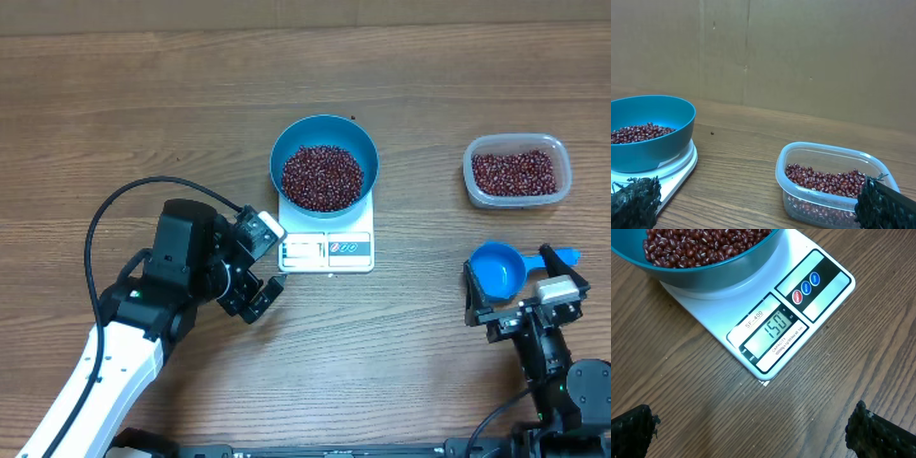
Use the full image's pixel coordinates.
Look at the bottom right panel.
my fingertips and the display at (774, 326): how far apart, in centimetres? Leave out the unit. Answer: 13.0
